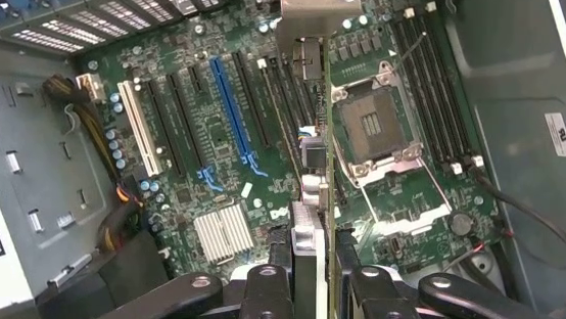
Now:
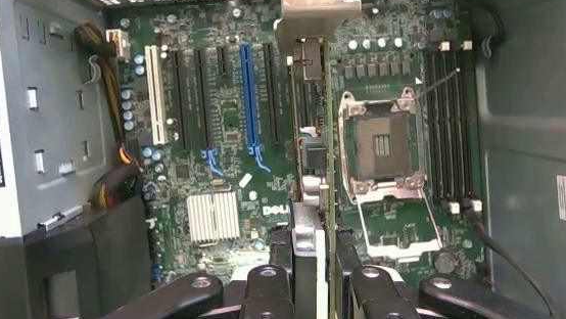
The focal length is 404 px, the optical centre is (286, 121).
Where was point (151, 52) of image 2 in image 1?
[125, 88]
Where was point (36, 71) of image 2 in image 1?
[11, 134]
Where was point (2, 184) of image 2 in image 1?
[2, 252]
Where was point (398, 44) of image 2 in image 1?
[364, 21]
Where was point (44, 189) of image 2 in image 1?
[47, 247]
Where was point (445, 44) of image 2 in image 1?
[409, 10]
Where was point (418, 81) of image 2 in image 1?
[392, 53]
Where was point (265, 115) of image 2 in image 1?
[250, 122]
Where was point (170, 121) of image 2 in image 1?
[159, 150]
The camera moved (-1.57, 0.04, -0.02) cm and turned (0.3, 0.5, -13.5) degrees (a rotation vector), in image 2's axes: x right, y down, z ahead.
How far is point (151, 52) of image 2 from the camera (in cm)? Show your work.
Same point in image 1: (125, 88)
Lens distortion: small
With the camera's turn undone = (125, 88) rotated by (-0.3, -0.5, 13.5) degrees = (133, 53)
Shift in x = 133 − 151 = -18 px
Pixels from centre = 133 − 286 = -153 px
Depth = (focal length × move right − pixels from centre × move ahead) / shift = (404 × (-1.57) − (-153) × (-0.02)) / (-18) = (-634.28 − 3.06) / (-18) = -637.34 / (-18) = 35.4 cm
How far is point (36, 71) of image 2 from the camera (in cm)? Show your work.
Same point in image 1: (11, 134)
Lens distortion: small
With the camera's turn undone = (11, 134) rotated by (-0.3, -0.5, 13.5) degrees = (10, 71)
Shift in x = 10 − 36 = -26 px
Pixels from centre = 10 − 286 = -276 px
Depth = (focal length × move right − pixels from centre × move ahead) / shift = (404 × (-1.57) − (-276) × (-0.02)) / (-26) = (-634.28 − 5.52) / (-26) = -639.8 / (-26) = 24.6 cm
